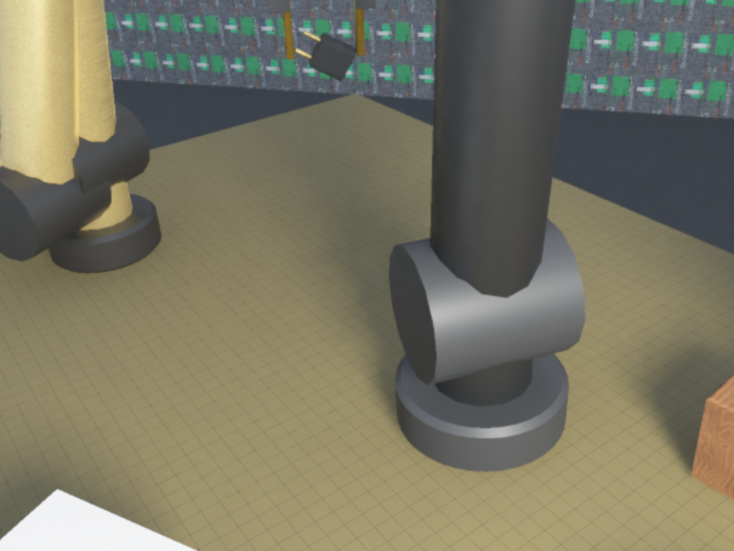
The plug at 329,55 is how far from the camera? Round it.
0.75 m
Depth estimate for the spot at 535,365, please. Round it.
0.51 m
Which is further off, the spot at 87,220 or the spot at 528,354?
the spot at 87,220
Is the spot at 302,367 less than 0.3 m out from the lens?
no
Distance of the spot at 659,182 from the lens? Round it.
2.69 m
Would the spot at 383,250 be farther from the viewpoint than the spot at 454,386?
yes
